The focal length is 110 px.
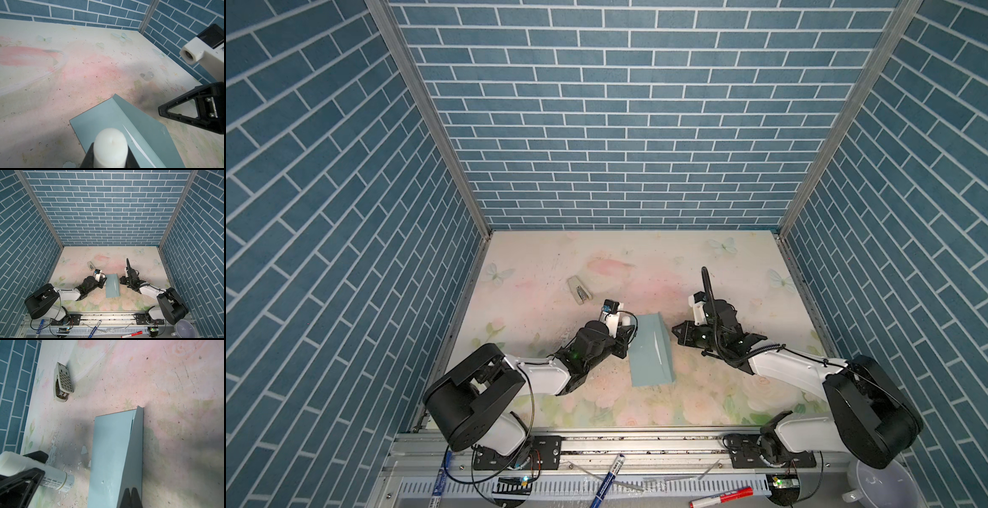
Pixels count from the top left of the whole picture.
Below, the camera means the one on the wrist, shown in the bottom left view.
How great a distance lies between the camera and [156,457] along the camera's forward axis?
140mm

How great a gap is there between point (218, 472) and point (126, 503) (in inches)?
3.72

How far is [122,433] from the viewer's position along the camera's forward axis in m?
0.185

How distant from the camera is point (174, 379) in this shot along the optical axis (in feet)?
0.459

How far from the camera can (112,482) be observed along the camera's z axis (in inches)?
7.19

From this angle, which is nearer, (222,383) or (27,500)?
(222,383)

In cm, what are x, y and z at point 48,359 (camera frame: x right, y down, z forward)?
(-25.6, -24.7, 53.0)

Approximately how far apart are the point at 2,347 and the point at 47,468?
0.691 metres

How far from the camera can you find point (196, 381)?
121 mm

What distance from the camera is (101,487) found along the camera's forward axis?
0.647ft

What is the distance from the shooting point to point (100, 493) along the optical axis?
196mm

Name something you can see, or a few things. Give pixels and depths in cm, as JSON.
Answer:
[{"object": "beige stapler", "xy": [63, 383], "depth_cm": 31.8}, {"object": "white glue stick", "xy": [53, 476], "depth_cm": 17.0}]

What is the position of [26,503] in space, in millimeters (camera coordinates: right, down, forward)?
(-103, 93, 157)

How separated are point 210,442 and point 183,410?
4.2 centimetres

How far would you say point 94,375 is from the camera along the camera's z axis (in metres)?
0.270

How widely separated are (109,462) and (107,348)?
21.7 centimetres

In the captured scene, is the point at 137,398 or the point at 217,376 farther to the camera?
the point at 137,398
